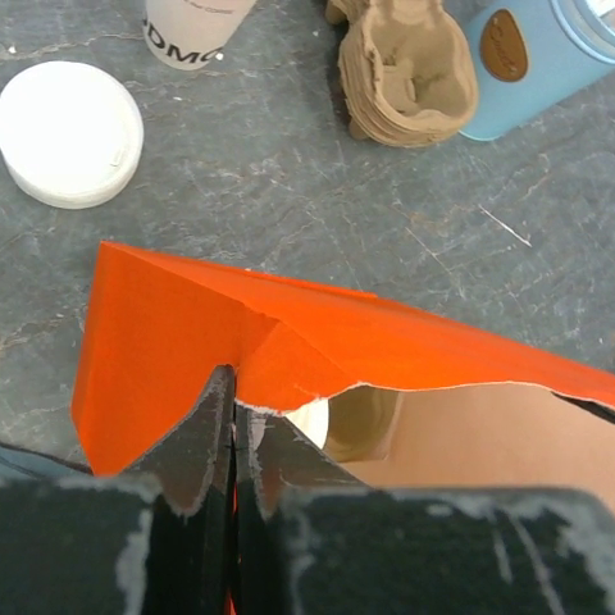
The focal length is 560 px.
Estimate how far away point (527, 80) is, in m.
0.443
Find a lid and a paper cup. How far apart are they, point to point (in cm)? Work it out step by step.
Lid: pixel (65, 115), depth ≈ 35.6 cm
Paper cup: pixel (201, 31), depth ≈ 38.3 cm
Gap in the image plane ≈ 11.0 cm
Depth gap = 38.3 − 35.6 = 2.7 cm
Total distance = √(gap in the image plane² + depth gap²) = √(11.0² + 2.7²) = 11.3 cm
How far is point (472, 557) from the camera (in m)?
0.031
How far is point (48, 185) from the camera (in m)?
0.350
